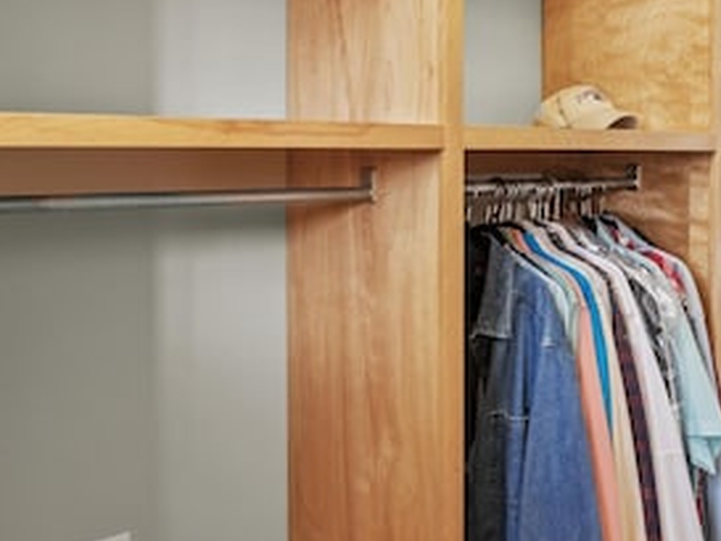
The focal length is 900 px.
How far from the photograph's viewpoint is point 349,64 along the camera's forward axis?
63.6 inches

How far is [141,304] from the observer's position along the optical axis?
170cm

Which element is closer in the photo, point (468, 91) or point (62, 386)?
point (62, 386)

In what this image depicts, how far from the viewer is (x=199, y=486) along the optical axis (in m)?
1.81

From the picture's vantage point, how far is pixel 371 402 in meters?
1.61

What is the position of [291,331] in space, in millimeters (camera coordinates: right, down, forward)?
(-132, 116, 1854)

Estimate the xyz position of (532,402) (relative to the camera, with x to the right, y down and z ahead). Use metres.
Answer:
(0.29, 0.22, 1.52)

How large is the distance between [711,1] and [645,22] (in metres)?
0.17

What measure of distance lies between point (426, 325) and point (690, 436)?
612 mm

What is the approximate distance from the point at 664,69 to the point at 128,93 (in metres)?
1.11

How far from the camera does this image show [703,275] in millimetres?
1866

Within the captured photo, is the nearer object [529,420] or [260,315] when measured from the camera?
[529,420]

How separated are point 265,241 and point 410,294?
44 cm

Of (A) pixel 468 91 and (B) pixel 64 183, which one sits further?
(A) pixel 468 91

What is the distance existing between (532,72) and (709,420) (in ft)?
3.15

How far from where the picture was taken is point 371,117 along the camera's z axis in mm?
1563

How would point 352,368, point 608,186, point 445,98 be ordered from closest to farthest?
point 445,98 < point 352,368 < point 608,186

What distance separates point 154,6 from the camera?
5.37ft

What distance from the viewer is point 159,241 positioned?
5.61 ft

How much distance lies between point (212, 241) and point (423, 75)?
57 cm

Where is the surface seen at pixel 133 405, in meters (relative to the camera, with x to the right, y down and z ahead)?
(-0.40, 0.23, 1.72)

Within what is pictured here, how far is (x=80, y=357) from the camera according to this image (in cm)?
165

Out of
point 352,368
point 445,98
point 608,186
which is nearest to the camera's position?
point 445,98
